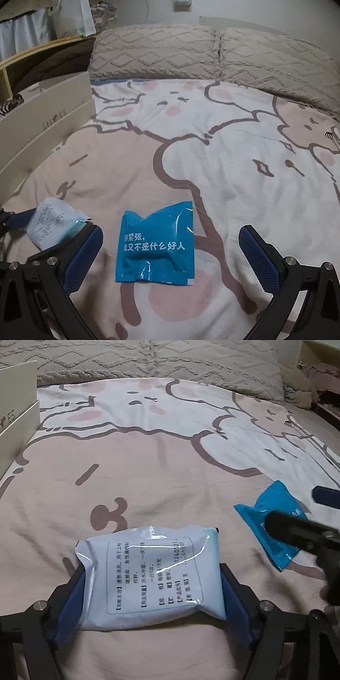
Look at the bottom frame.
The blue packet at 255,513 appears at a camera distance of 0.150 metres.
Of pixel 29,580 and the pink cartoon bedspread at 154,462, the camera is closer to pixel 29,580.
Looking through the camera, pixel 149,653 is about 0.076 metres away.
The range from the camera to the white medicine packet at 150,577 is 0.097 metres.
Along the camera's viewing axis, pixel 130,441 is 0.216 metres out.
Looking through the camera, pixel 233,569 is about 0.118 metres away.
